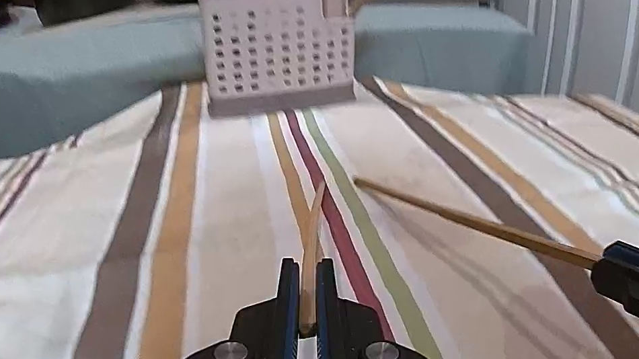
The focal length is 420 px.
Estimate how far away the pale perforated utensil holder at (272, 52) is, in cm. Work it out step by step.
True span ≈ 17.9 cm
Edge pixels: (204, 56), (354, 41)
Apparent span = sqrt((354 - 204)^2 + (56 - 41)^2) = 151 px
Distance = focal length * true span / apparent span = 420 * 17.9 / 151 = 49.8 cm
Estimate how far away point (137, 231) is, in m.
0.290
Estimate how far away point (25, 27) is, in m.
0.640
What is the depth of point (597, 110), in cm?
51.0
